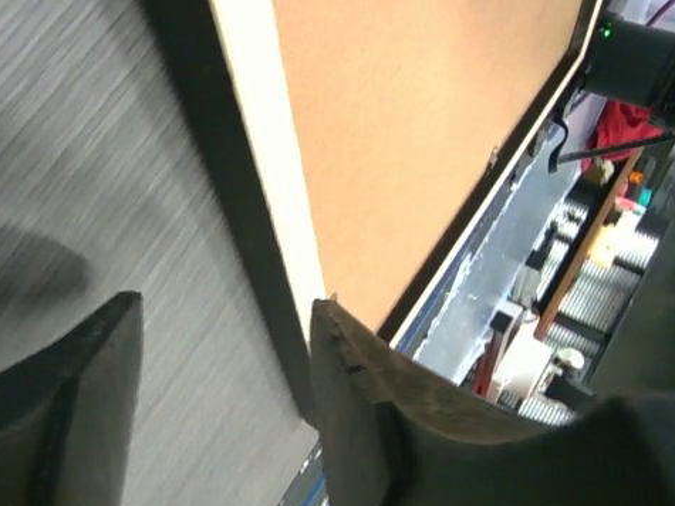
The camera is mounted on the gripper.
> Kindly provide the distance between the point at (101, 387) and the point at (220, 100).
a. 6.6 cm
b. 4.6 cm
a
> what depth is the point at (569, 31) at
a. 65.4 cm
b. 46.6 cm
b
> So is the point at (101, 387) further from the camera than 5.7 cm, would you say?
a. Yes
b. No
a
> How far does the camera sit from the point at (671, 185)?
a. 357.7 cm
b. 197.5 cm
a
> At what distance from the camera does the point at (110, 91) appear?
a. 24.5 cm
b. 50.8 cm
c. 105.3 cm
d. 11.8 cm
d
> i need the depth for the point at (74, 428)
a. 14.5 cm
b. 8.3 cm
b
